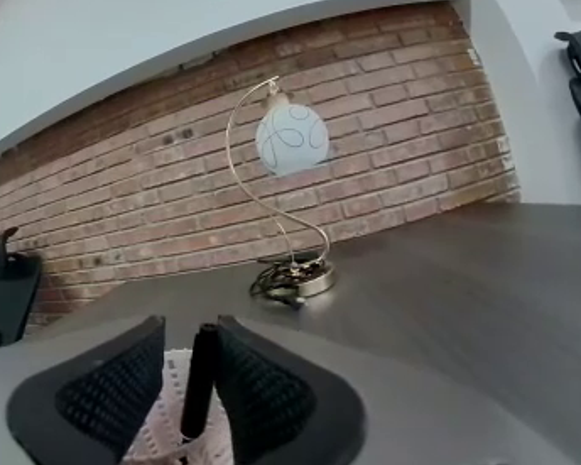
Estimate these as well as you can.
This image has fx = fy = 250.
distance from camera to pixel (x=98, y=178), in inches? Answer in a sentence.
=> From the viewpoint of this photo, pixel (x=98, y=178) is 28.8 inches away.
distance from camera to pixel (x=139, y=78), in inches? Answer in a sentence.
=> From the viewpoint of this photo, pixel (x=139, y=78) is 25.1 inches away.
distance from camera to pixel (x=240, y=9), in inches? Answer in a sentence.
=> From the viewpoint of this photo, pixel (x=240, y=9) is 22.6 inches away.
